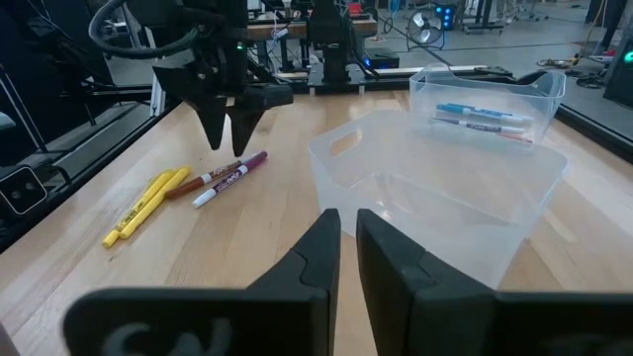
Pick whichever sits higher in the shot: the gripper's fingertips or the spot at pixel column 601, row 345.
The gripper's fingertips

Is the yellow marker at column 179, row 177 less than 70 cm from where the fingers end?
Yes

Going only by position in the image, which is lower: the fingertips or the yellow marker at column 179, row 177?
The fingertips

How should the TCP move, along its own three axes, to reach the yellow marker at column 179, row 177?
Left 19.1 cm / down 9.1 cm / forward 29.5 cm

